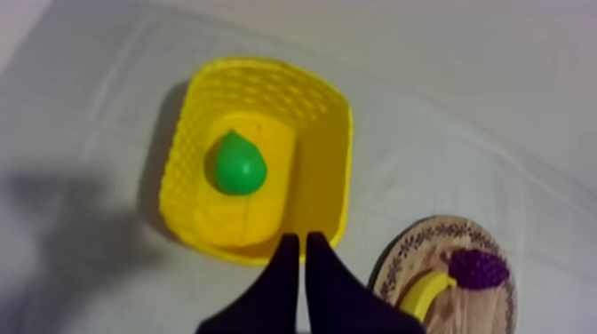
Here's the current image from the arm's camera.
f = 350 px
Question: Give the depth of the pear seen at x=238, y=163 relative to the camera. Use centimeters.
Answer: 40.1 cm

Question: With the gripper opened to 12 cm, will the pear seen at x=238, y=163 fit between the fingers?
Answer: yes

